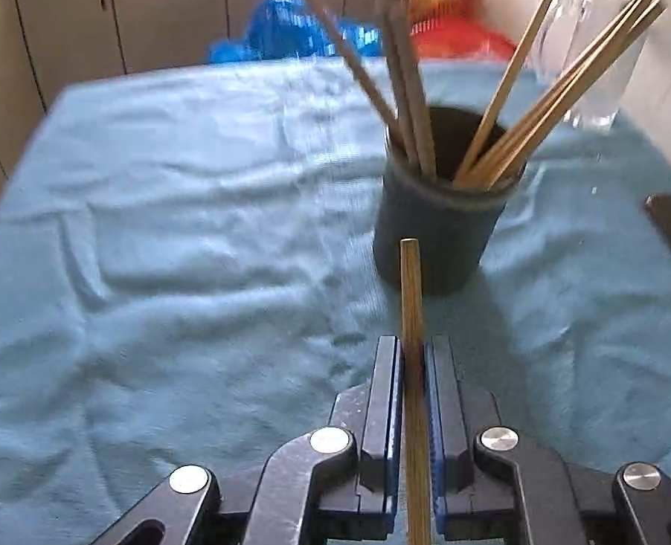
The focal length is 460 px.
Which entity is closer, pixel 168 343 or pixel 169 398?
pixel 169 398

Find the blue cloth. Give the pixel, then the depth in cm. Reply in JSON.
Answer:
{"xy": [158, 256], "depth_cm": 31.5}

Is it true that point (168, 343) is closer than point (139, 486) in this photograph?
No

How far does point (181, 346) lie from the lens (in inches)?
10.70

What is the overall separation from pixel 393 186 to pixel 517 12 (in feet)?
3.006

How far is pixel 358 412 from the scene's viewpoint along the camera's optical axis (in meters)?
0.098

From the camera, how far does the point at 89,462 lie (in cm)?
22.0

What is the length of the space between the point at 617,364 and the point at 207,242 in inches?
11.81

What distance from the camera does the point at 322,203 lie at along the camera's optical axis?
0.353 metres

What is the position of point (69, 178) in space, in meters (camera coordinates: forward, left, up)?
(0.366, 0.250, 0.078)

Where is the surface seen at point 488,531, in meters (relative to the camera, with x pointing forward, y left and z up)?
(0.070, -0.025, -0.048)

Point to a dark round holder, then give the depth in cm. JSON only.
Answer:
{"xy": [439, 232], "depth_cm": 25.0}

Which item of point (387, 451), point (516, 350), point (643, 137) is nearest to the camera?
point (387, 451)

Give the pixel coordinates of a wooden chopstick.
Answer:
(409, 286)

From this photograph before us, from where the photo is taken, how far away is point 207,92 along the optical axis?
456 mm

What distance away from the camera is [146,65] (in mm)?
1294

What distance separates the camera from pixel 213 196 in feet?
1.162

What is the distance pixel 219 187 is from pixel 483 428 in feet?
1.041

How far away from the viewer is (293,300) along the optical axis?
0.296 m

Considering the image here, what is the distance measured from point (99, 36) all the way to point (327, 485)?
154.7cm
